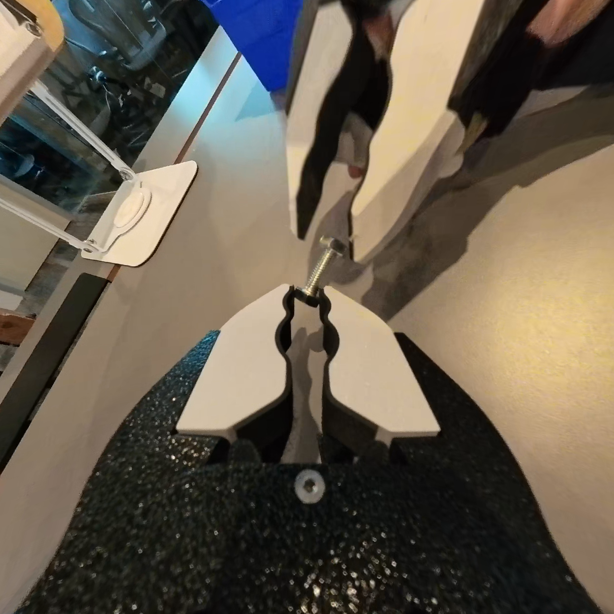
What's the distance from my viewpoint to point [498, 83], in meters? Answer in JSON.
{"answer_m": 0.080}

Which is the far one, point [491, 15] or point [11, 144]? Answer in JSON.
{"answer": "point [11, 144]"}

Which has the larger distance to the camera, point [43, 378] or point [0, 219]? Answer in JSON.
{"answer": "point [0, 219]"}

